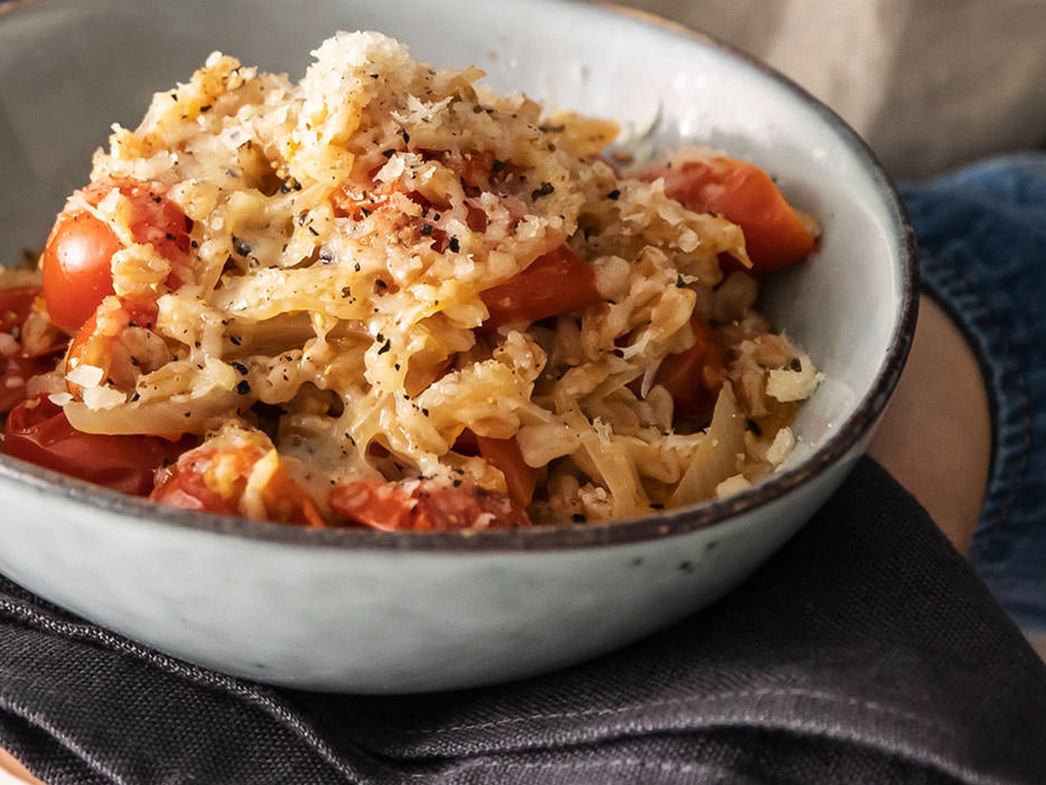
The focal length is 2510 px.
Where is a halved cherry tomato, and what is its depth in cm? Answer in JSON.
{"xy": [423, 505], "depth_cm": 38.2}
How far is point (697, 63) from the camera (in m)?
0.46
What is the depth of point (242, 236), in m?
0.42
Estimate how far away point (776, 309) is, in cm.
44.8
